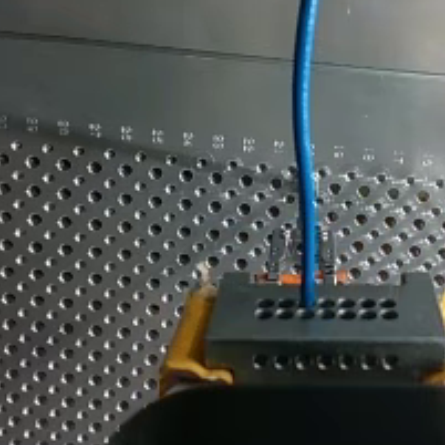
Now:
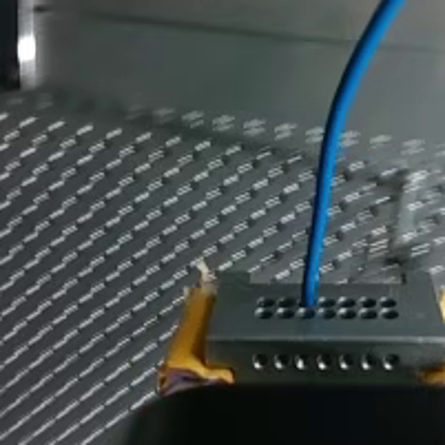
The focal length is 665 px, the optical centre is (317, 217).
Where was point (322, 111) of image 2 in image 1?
[220, 120]
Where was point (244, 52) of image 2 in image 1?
[144, 65]
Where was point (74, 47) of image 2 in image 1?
out of view
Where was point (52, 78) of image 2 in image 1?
out of view
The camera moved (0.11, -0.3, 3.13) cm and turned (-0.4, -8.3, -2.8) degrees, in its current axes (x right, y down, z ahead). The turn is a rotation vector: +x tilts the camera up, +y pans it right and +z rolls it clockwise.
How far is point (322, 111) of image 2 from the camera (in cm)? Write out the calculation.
Match in image 1: (220, 120)
Lens distortion: small
With the camera's turn undone = (220, 120) rotated by (0.4, 8.3, 2.8) degrees = (322, 114)
Shift in y = 114 - 111 = 3 px, too small to triangulate
Estimated depth ≈ 40.5 cm
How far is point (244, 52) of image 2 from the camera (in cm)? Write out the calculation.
Match in image 1: (144, 65)
Lens distortion: small
With the camera's turn undone = (144, 65) rotated by (0.4, 8.3, 2.8) degrees = (251, 58)
Shift in x = 251 - 244 = 7 px, too small to triangulate
Estimated depth ≈ 40.1 cm
